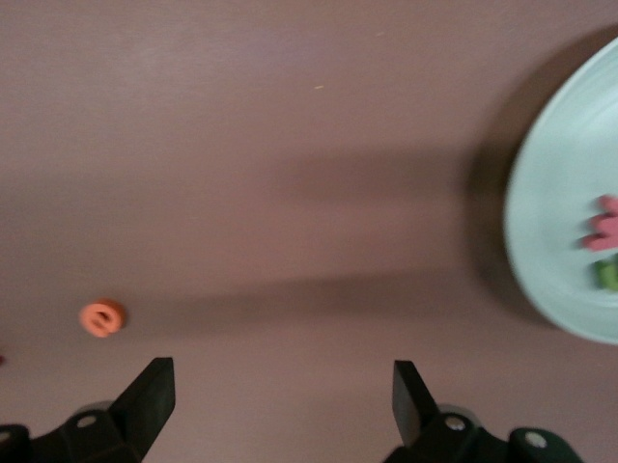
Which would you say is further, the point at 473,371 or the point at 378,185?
the point at 473,371

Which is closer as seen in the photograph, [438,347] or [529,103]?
[529,103]

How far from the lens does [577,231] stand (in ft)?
0.778

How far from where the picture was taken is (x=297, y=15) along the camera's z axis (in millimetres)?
203

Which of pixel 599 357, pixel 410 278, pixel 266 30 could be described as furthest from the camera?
pixel 599 357

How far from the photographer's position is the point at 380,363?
0.904 ft

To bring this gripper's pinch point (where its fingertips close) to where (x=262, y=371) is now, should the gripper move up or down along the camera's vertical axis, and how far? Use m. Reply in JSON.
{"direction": "down", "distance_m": 0.044}

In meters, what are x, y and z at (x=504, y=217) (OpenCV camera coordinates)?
(0.124, -0.010, 0.239)

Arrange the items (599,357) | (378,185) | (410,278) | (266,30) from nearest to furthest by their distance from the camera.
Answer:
1. (266,30)
2. (378,185)
3. (410,278)
4. (599,357)

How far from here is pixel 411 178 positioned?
0.232 m

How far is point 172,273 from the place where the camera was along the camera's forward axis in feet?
0.829

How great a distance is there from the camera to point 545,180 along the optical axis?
224mm

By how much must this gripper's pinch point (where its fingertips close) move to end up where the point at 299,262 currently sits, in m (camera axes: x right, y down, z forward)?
(0.003, -0.040, 0.086)

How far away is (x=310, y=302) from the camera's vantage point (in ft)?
0.851

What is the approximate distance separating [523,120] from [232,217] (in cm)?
18.7

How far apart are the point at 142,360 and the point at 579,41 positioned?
1.140 ft

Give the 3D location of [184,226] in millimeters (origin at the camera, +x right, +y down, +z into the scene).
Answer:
(-82, -4, 242)

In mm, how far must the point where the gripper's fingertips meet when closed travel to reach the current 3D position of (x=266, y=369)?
123

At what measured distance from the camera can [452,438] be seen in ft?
0.322

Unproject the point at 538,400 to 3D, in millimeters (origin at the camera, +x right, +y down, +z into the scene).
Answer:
(176, 130, 287)

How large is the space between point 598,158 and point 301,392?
9.95 inches

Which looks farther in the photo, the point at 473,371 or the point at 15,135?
the point at 473,371

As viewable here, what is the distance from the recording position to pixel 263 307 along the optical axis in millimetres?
261

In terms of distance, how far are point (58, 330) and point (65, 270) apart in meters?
0.050

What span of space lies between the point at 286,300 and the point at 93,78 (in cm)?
18.0

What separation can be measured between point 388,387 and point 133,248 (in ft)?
0.687

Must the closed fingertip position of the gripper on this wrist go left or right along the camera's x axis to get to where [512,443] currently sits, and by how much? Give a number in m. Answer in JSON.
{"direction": "right", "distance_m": 0.063}
